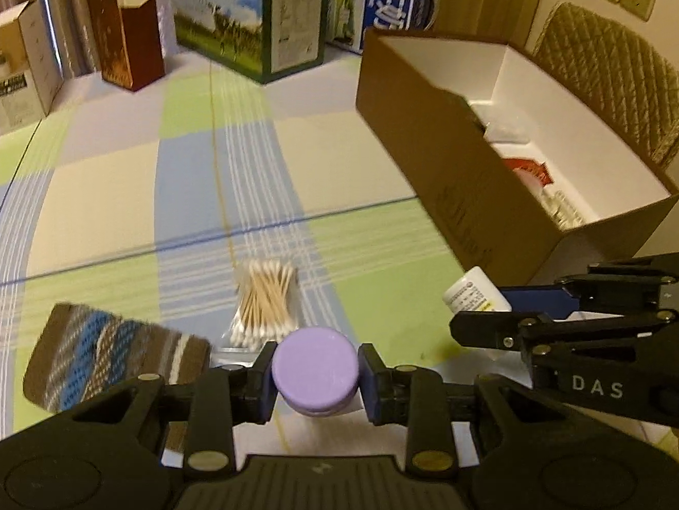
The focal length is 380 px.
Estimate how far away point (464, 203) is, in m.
0.31
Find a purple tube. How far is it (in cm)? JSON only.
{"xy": [315, 362], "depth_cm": 11.8}
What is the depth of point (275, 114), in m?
0.47
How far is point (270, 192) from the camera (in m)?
0.38
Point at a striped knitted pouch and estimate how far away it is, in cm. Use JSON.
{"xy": [87, 350], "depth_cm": 24.0}
